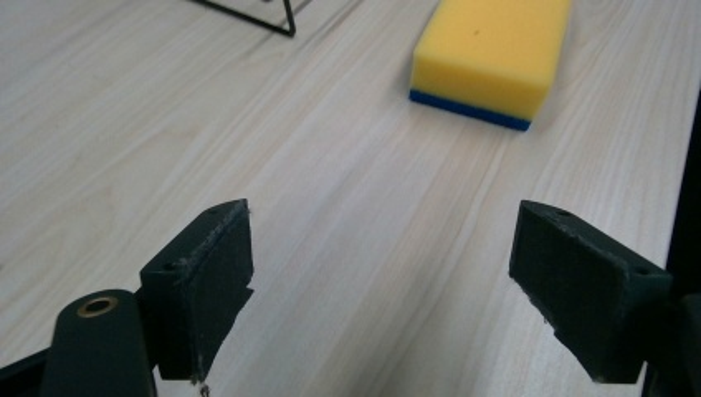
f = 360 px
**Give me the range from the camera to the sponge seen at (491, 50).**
That's 18.1 cm.

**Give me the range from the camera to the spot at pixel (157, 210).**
That's 18.4 cm.

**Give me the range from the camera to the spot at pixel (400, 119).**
That's 20.6 cm.

